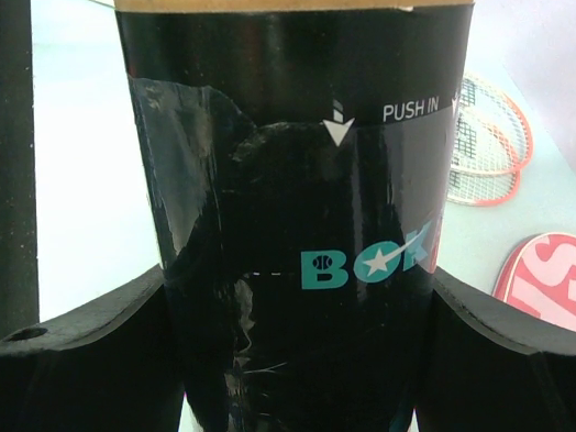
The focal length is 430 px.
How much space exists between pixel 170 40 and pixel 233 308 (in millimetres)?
46

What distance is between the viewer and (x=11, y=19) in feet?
1.623

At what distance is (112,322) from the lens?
0.275ft

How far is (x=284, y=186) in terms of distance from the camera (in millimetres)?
66

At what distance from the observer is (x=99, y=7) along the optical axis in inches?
20.91

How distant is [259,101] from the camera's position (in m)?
0.061

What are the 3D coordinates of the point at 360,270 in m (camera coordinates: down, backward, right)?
(0.010, -0.075, 0.013)

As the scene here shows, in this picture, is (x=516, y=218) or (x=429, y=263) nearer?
(x=429, y=263)

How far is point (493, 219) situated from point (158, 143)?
0.539 m

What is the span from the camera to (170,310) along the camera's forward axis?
0.298ft

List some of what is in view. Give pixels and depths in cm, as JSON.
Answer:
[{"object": "racket", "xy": [488, 154], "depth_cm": 58.5}, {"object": "table", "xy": [88, 159], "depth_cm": 42.7}, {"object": "pink cover", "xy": [571, 286], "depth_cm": 48.7}, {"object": "tube", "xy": [296, 170], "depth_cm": 6.5}]

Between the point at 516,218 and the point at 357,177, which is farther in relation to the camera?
the point at 516,218

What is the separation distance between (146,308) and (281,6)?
6.4 cm

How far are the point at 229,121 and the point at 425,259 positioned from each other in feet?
0.160

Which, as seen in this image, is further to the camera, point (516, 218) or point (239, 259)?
point (516, 218)

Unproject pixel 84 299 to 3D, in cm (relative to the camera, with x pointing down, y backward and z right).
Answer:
(6.9, -36.2, -16.9)

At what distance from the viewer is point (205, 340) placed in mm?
87

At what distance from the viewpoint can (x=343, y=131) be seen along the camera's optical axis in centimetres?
6.3
